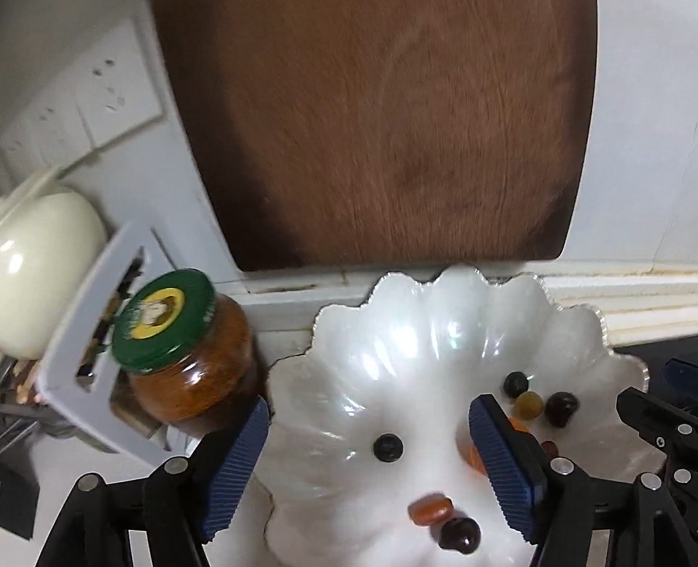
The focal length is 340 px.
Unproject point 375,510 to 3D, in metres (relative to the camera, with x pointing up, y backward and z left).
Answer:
(-0.161, -0.200, -0.017)

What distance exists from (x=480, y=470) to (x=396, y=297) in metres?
0.156

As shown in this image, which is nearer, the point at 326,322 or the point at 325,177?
the point at 325,177

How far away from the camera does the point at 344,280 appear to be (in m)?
0.321

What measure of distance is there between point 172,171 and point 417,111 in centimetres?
20.0

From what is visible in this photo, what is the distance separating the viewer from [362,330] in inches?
10.72

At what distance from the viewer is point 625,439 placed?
162 millimetres

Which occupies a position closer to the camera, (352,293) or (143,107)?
(143,107)

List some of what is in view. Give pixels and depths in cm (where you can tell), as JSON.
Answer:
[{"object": "cream teapot", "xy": [28, 273]}, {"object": "green lid", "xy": [181, 344], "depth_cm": 17.2}, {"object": "dark plum", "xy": [562, 410], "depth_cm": 20.6}, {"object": "wooden cutting board", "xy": [373, 104], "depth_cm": 17.8}, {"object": "white scalloped bowl", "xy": [427, 323], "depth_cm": 28.7}]

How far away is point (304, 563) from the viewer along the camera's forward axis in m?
0.140

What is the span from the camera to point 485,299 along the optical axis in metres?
0.276

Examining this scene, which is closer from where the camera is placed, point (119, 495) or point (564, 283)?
point (119, 495)

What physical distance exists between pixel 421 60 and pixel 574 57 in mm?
95

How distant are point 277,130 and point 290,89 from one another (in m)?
0.029

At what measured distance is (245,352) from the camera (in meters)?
0.211

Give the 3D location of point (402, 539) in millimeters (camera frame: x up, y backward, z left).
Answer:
(-176, -181, -35)

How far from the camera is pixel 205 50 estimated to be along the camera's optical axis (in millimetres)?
156

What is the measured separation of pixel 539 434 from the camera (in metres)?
0.214
